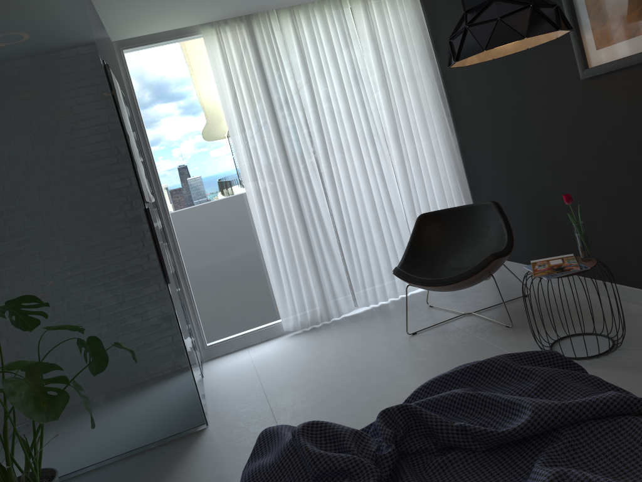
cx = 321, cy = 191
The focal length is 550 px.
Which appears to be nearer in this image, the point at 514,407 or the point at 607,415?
the point at 607,415

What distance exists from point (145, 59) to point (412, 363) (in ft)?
9.59

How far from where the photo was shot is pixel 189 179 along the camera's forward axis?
14.1 ft

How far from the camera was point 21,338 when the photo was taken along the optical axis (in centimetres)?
288

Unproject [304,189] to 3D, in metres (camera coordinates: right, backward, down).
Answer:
(-0.13, -4.38, -0.02)

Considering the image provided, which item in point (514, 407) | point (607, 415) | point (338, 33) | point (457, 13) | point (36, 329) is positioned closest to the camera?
point (607, 415)

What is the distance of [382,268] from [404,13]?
211cm

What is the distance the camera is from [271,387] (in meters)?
3.42

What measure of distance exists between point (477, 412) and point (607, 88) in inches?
89.9

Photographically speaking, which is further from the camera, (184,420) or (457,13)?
(457,13)

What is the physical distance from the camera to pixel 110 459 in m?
2.98

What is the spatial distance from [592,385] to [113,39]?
3690 mm

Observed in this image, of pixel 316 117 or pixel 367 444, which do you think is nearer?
pixel 367 444

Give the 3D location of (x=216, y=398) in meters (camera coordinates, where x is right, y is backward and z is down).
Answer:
(-0.66, -3.48, 1.30)

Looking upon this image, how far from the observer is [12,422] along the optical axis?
7.21ft

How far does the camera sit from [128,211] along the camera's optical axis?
119 inches

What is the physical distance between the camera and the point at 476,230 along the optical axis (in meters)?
3.95

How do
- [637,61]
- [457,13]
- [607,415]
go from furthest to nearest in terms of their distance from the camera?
[457,13] → [637,61] → [607,415]

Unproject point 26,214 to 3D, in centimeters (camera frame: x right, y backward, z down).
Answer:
(-154, -289, 12)

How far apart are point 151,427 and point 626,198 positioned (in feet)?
9.54

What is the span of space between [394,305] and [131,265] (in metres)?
2.21

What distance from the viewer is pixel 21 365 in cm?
263

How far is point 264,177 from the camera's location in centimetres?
435
